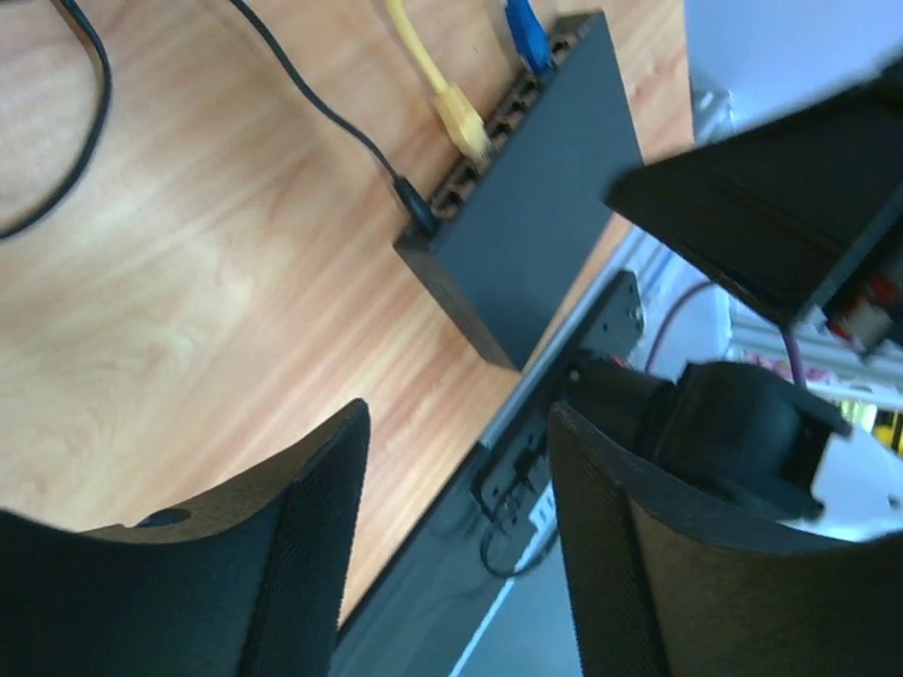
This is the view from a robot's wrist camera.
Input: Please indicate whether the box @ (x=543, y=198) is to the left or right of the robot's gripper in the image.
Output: Right.
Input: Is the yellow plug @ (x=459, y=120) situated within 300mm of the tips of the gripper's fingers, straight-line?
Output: Yes.
